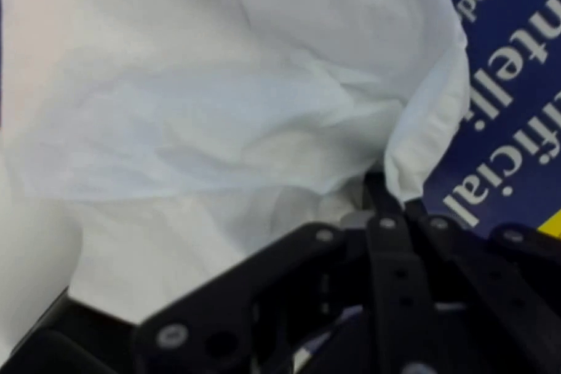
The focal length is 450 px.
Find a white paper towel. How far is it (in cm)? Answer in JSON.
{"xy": [235, 62], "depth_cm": 15.8}
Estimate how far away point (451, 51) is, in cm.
14.4
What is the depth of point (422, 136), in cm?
14.9
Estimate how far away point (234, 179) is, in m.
0.170
